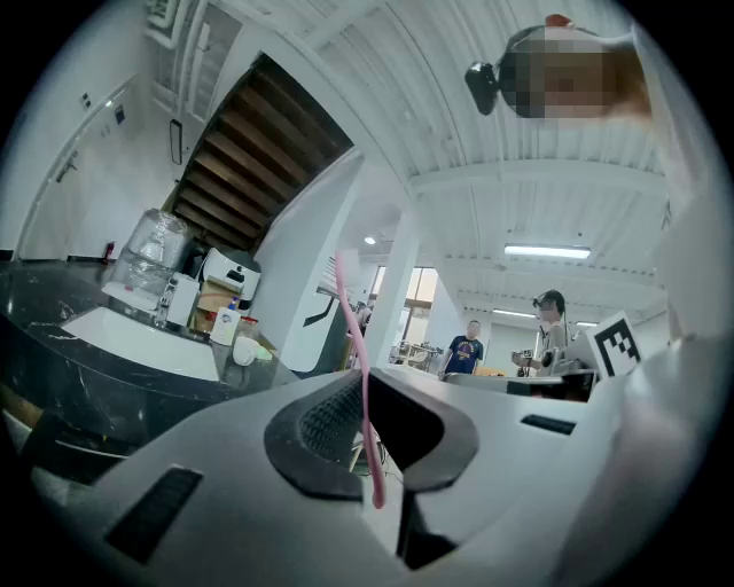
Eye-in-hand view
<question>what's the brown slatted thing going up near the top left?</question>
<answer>a wooden staircase</answer>
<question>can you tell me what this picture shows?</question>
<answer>a gripper holds a thin pink stick-like object near a dark counter with a sink, with stairs and a few people in a white room behind it.</answer>
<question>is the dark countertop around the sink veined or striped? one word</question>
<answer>veined</answer>
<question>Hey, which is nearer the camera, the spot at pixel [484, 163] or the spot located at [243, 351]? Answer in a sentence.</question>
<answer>From the camera's viewpoint, the closer of the spot at pixel [484, 163] and the spot located at [243, 351] is the spot located at [243, 351].</answer>
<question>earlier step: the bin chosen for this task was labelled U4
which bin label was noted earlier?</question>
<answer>the bin was labelled U4.</answer>
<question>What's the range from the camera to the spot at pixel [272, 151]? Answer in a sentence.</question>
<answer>The distance from the camera to the spot at pixel [272, 151] is 1.36 metres.</answer>
